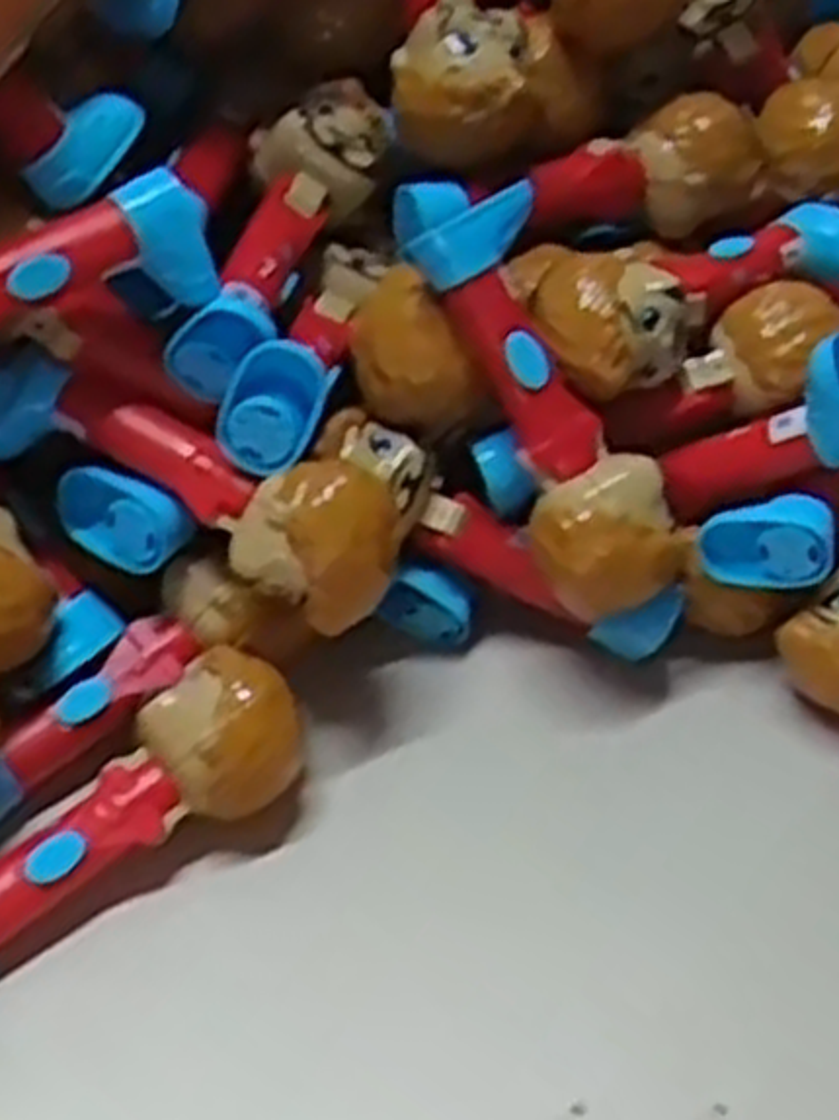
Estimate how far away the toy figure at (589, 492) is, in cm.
45.5
